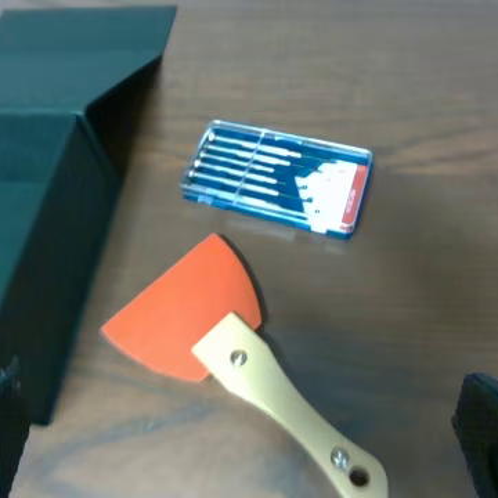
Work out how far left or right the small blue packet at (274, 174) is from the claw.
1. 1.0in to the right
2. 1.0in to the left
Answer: 1
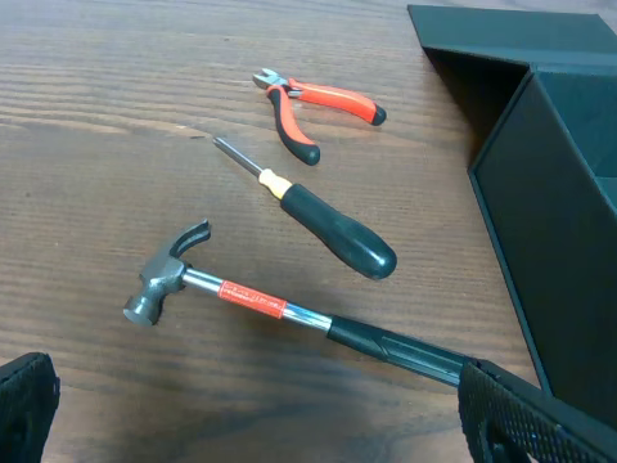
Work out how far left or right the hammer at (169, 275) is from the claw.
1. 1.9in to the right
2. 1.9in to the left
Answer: 2
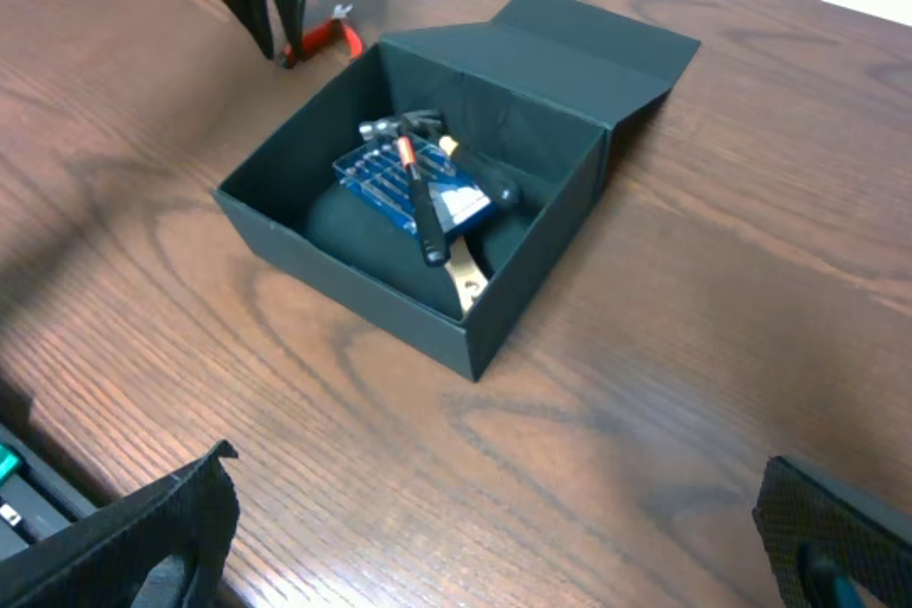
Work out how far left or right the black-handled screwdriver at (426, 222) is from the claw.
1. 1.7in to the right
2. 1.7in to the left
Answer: 2
